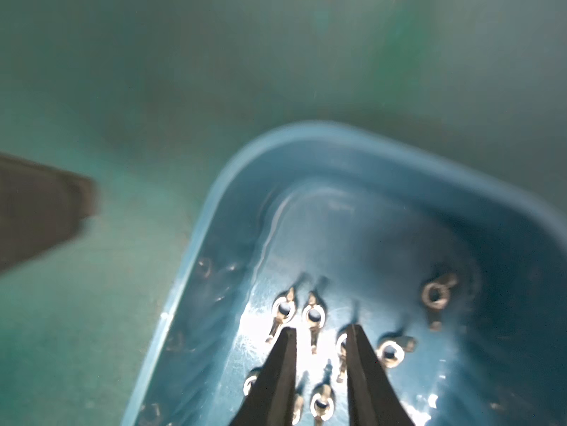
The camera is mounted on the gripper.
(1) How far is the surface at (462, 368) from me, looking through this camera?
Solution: I'd estimate 13.4 centimeters.
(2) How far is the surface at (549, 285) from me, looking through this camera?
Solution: I'd estimate 10.2 centimeters.
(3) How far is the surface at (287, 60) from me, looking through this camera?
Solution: I'd estimate 17.9 centimeters.
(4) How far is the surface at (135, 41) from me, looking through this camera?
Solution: I'd estimate 20.0 centimeters.
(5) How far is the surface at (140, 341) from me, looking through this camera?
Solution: I'd estimate 18.3 centimeters.
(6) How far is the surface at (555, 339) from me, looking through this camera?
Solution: I'd estimate 9.3 centimeters.
